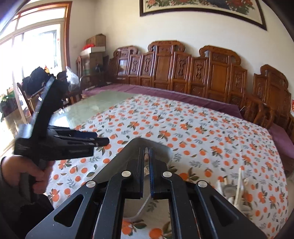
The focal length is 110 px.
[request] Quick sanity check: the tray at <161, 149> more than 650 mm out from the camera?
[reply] No
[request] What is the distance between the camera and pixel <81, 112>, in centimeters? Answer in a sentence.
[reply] Pixel <81, 112> sits 60 cm from the camera.
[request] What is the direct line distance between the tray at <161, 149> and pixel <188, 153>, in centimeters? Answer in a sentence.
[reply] Between the tray at <161, 149> and pixel <188, 153>, the distance is 10 cm.
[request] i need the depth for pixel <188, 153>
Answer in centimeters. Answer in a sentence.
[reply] Relative to the camera, pixel <188, 153> sits at a depth of 34 cm.
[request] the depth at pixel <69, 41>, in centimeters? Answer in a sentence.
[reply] Pixel <69, 41> lies at roughly 133 cm from the camera.
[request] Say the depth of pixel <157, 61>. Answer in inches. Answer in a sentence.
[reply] The z-distance from the camera to pixel <157, 61> is 53 in.
